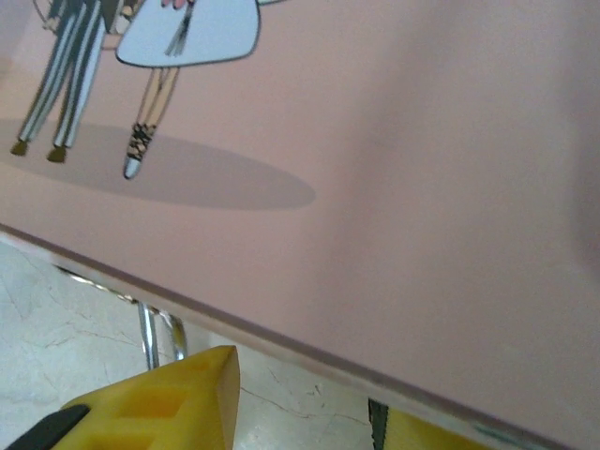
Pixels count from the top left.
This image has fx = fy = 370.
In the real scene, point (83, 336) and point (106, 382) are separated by 2.7 centimetres, point to point.
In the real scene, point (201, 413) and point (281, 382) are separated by 7.6 centimetres, point to point.
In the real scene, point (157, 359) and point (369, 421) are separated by 9.4 centimetres, point to point.
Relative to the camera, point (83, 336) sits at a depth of 18.1 centimetres.
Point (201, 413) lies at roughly 6.4 centimetres from the camera.
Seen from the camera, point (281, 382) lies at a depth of 13.5 centimetres.
